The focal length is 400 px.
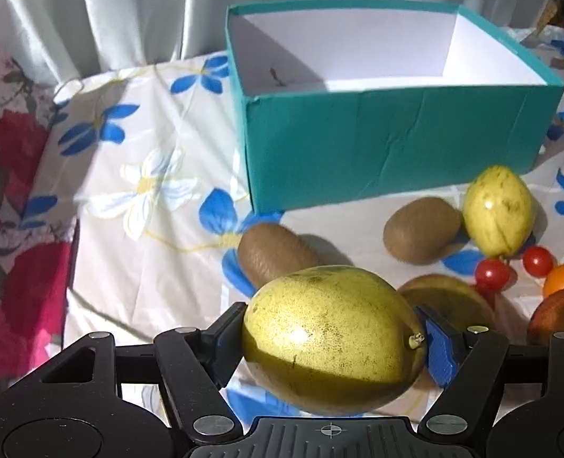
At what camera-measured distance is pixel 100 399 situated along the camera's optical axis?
0.222 feet

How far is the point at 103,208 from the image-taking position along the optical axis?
33.2 cm

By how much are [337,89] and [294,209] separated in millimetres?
206

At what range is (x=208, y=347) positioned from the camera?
10.5 cm

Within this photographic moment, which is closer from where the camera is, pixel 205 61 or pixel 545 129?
pixel 545 129

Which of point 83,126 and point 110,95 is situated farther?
point 110,95

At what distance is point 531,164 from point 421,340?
0.319m

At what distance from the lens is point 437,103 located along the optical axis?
259mm

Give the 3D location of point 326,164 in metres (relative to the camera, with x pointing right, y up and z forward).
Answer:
(0.033, 0.047, 0.288)

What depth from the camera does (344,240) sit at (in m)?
0.302

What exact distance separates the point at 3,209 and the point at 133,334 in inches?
7.82

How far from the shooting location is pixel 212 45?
0.516 metres

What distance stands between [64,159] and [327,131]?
0.295 meters

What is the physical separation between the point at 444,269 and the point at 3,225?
15.30 inches

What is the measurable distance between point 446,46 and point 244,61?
25.7cm

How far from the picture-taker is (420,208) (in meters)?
0.277

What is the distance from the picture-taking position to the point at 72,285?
0.281 meters

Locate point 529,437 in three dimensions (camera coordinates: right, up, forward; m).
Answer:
(0.040, -0.036, 0.050)

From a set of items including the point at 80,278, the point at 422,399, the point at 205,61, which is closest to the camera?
the point at 422,399

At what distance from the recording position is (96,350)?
8.8 centimetres

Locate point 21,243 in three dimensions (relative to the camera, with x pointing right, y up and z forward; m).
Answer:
(-0.242, -0.015, 0.309)

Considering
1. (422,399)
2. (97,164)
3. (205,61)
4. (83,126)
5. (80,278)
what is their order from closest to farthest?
(422,399), (80,278), (97,164), (83,126), (205,61)

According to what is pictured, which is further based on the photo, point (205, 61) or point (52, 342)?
point (205, 61)
